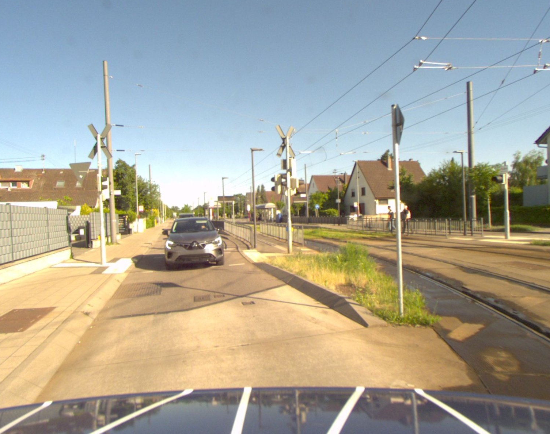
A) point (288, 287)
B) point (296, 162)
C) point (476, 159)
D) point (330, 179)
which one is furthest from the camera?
point (330, 179)

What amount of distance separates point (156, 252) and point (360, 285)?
1237 centimetres

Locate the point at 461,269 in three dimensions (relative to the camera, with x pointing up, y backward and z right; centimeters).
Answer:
(-138, -913, 479)

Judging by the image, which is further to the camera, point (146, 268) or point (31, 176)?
point (31, 176)

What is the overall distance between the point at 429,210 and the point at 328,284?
31952 millimetres

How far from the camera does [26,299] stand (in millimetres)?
6273

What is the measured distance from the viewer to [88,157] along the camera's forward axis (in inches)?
426

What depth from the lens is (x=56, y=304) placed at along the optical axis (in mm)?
5940

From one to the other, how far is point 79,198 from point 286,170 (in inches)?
1399

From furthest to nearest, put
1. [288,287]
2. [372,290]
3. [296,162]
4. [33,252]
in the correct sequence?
[296,162] → [33,252] → [288,287] → [372,290]

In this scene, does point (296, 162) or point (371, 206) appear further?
point (371, 206)

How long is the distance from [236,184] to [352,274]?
53357 millimetres

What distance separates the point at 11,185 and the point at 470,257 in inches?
2395

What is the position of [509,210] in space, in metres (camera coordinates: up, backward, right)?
(0.51, -27.01, 17.62)

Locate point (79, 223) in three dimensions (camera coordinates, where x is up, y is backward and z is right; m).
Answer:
(-0.48, -23.04, -14.38)

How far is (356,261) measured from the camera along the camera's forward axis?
28.9ft

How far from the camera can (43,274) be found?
984cm

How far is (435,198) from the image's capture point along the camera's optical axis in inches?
1385

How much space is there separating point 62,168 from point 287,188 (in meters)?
56.1

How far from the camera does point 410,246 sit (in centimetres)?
1473

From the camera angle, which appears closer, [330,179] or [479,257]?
[479,257]

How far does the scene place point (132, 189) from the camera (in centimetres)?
4182

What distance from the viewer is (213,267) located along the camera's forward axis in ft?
35.5
